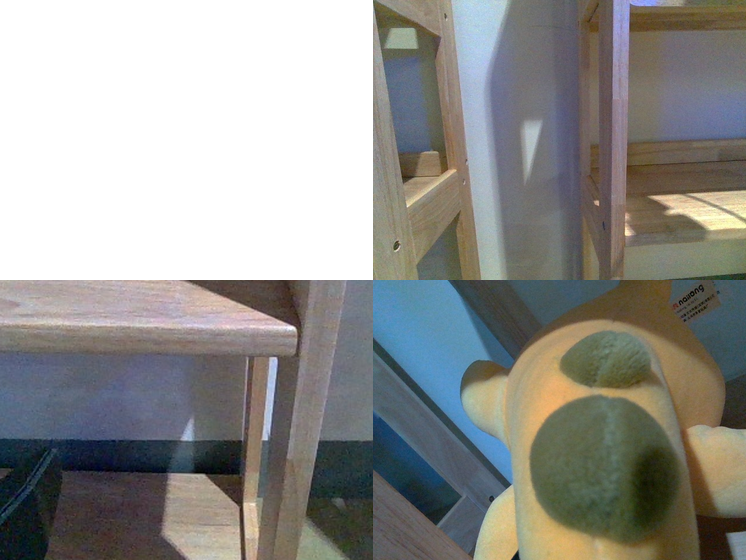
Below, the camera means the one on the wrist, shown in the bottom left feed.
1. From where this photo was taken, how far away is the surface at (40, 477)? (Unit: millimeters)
92 millimeters
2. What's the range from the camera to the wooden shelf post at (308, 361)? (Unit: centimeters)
24.9 centimeters
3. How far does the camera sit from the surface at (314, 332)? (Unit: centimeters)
24.0 centimeters
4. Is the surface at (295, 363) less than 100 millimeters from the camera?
no
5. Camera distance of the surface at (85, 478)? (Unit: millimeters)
719 millimeters
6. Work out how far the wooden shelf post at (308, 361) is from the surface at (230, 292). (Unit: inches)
2.4 inches
